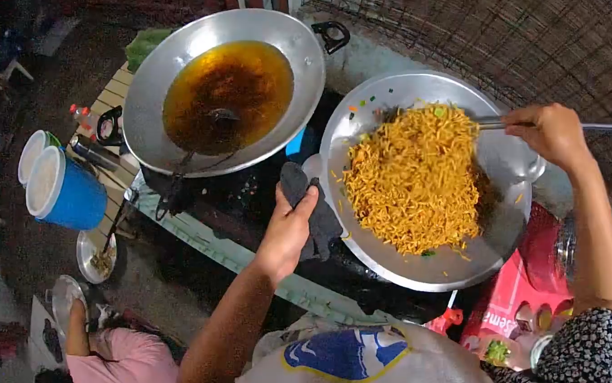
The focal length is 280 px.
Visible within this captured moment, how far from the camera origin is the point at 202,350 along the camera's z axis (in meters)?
0.285

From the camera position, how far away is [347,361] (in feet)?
0.740

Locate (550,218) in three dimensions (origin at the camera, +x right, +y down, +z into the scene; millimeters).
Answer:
(723, 72, 590)

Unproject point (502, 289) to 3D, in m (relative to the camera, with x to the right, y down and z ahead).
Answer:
(0.469, 0.239, 0.521)

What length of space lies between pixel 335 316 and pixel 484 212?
0.367m

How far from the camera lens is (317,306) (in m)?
0.546

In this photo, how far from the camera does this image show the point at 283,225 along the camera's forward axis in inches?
12.25

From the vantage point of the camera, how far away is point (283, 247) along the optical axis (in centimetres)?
30.7

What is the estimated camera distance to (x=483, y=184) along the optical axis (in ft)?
1.430

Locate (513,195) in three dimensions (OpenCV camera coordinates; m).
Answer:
(0.372, 0.001, 0.402)

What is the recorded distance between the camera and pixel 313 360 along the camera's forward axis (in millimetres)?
231

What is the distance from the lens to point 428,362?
19.4 cm

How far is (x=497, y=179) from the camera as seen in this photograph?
429mm
